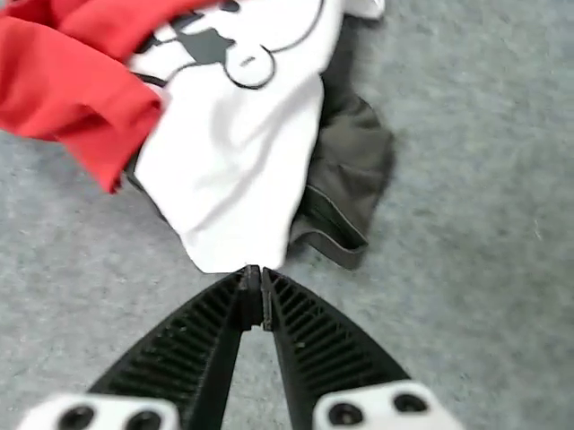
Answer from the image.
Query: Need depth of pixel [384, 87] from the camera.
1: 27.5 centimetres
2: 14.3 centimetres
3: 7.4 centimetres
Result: 1
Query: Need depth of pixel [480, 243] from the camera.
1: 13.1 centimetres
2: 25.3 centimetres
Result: 2
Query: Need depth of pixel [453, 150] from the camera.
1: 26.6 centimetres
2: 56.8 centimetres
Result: 1
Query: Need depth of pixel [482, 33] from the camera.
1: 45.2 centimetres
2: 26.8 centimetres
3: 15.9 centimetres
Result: 2
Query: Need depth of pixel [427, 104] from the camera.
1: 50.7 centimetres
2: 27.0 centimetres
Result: 2
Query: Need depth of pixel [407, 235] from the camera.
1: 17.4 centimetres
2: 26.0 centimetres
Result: 2
